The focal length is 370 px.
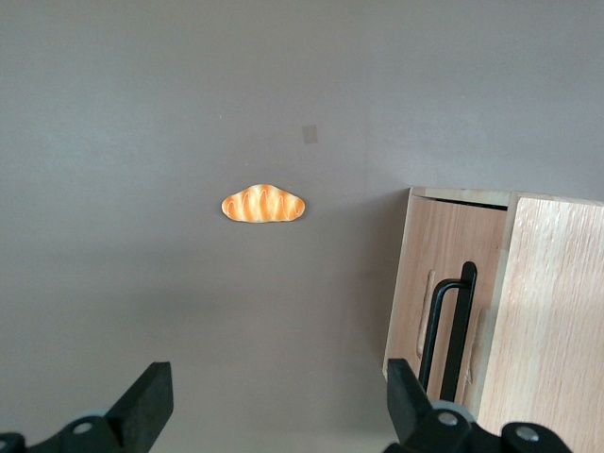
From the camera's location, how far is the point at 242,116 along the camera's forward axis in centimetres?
61.1

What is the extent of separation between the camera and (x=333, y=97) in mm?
607

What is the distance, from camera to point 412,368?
50.9 cm

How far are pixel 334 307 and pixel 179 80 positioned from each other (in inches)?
18.34

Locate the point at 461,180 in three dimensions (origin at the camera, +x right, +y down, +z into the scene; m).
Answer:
(0.268, -0.088, 0.625)

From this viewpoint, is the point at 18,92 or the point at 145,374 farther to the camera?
the point at 18,92

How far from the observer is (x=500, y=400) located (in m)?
0.327

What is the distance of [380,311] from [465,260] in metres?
0.283

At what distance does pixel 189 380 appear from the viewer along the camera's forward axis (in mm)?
667

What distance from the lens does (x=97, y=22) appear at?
1.939 ft

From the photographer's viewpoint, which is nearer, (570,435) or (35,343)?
(570,435)

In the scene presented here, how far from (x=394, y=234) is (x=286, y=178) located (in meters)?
0.209

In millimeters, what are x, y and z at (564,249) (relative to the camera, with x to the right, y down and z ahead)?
(220, 15, 308)

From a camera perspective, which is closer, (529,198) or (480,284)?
(529,198)

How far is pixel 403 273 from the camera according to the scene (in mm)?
612

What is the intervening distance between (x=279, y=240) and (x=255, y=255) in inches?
1.99

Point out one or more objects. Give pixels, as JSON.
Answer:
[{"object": "top drawer", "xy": [444, 293]}]

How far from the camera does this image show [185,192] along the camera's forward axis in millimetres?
626
